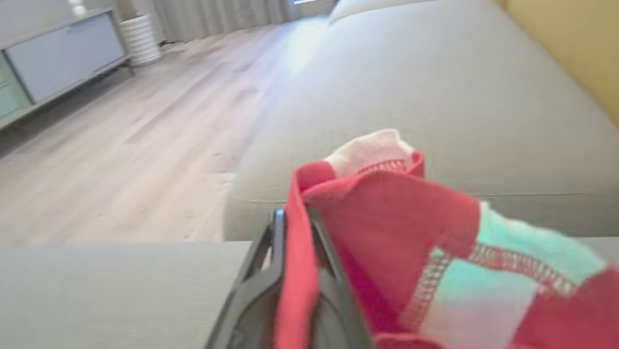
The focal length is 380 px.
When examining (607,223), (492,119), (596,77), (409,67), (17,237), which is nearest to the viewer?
(607,223)

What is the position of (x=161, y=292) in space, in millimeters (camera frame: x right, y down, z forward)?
(-138, 110, 345)

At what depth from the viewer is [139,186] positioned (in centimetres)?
138.1

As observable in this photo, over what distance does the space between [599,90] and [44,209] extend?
1.657m

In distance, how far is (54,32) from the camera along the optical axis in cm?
221.6

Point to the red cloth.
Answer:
(411,254)

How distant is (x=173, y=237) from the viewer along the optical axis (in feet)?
3.562

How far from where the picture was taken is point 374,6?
4.719 feet

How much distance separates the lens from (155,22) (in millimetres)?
3629

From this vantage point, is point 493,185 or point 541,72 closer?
point 493,185

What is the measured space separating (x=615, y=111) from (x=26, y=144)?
8.264 ft

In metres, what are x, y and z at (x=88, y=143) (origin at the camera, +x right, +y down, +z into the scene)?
(-1.106, -0.154, 1.856)

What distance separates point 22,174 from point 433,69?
183.7cm

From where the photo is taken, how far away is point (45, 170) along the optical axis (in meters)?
1.681

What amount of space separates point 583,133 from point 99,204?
1383 millimetres

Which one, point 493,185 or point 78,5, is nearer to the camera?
point 493,185

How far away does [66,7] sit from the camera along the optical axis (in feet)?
9.031

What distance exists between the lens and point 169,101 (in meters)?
2.177
